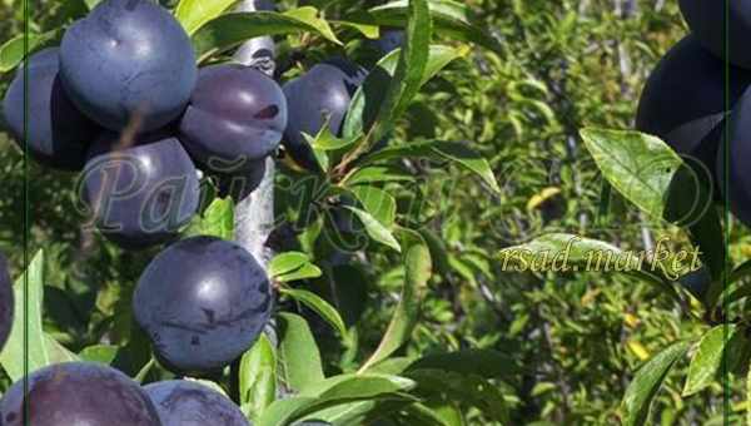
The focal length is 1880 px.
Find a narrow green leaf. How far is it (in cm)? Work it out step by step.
Position in the image: (257, 28)
Edge pixels: (193, 38), (323, 19)
Size in the image = sqrt((323 - 193)^2 + (38 - 19)^2) = 131 px
Actual size ≈ 5.0 cm
Depth = focal length * actual size / size in the image = 1880 * 5.0 / 131 = 71.8 cm
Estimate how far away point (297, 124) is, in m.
0.779
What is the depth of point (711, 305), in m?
0.627
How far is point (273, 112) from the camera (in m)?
0.721
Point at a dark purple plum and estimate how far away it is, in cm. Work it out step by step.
Position in the image: (202, 303)
Edge pixels: (160, 361), (243, 248)
Size in the image = sqrt((243 - 160)^2 + (361 - 248)^2) = 140 px
Actual size ≈ 5.0 cm
Depth = focal length * actual size / size in the image = 1880 * 5.0 / 140 = 67.1 cm
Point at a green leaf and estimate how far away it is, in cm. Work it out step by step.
Position in the image: (582, 259)
Edge pixels: (500, 251), (677, 277)
Size in the image = sqrt((677 - 500)^2 + (277 - 251)^2) = 179 px
Actual size ≈ 5.9 cm
Depth = focal length * actual size / size in the image = 1880 * 5.9 / 179 = 62.0 cm
